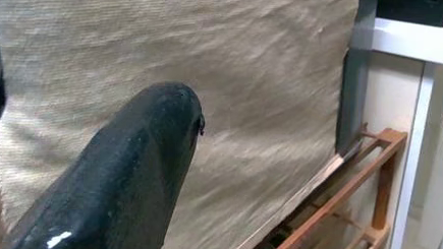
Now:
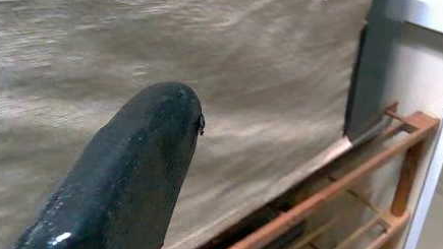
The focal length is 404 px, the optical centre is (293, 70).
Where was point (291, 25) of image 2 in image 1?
[298, 55]
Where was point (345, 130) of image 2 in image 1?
[336, 148]
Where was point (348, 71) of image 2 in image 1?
[337, 93]
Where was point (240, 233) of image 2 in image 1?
out of view
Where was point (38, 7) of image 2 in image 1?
[122, 49]
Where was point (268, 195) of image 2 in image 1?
[284, 213]
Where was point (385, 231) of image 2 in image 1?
[370, 245]
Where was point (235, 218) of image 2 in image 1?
[259, 236]
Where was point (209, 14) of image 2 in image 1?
[242, 48]
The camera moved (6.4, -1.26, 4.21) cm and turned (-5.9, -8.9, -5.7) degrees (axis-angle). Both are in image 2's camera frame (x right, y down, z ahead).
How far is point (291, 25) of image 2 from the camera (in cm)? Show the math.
Match in image 1: (298, 55)
Lens distortion: small
With the camera's turn undone = (298, 55) rotated by (5.9, 8.9, 5.7) degrees = (365, 16)
Shift in x = 365 - 291 = 74 px
Pixels from centre = 365 - 293 = 72 px
Depth = (focal length × move right - pixels from centre × move ahead) / shift = (404 × 6.4 - 72 × 4.21) / 74 = (2585.6 - 303.12) / 74 = 2282.48 / 74 = 30.8 cm
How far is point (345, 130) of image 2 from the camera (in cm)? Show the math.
Match in image 1: (336, 148)
Lens distortion: small
With the camera's turn undone = (336, 148) rotated by (5.9, 8.9, 5.7) degrees = (394, 114)
Shift in x = 394 - 345 = 49 px
Pixels from centre = 394 - 293 = 101 px
Depth = (focal length × move right - pixels from centre × move ahead) / shift = (404 × 6.4 - 101 × 4.21) / 49 = (2585.6 - 425.21) / 49 = 2160.39 / 49 = 44.1 cm
